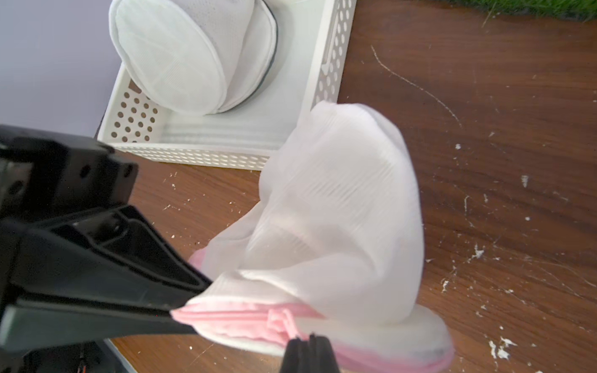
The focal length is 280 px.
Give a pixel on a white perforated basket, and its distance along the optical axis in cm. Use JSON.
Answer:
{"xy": [333, 41], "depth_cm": 31.8}

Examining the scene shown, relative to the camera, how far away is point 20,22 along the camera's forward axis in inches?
20.12

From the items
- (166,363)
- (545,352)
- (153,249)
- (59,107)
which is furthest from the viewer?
(59,107)

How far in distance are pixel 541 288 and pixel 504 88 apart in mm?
166

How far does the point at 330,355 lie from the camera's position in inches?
3.22

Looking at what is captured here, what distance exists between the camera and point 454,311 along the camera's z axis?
235mm

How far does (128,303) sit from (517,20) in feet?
1.237

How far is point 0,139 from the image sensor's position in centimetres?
10.3

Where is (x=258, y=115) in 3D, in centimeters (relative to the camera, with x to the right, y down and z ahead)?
(-5.5, -9.0, 39.0)

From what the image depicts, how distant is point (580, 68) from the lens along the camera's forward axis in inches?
9.55

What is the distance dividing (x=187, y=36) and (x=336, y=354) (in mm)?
349

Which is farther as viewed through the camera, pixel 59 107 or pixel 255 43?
pixel 59 107

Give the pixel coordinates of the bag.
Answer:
(342,212)

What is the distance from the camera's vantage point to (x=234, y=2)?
37.0 centimetres

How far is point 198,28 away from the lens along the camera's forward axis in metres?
0.325

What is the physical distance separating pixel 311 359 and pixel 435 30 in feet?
1.119

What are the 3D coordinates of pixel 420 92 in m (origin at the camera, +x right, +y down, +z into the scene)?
(0.128, -0.091, 0.300)

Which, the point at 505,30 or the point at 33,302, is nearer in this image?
the point at 33,302

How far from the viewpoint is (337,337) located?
0.108m
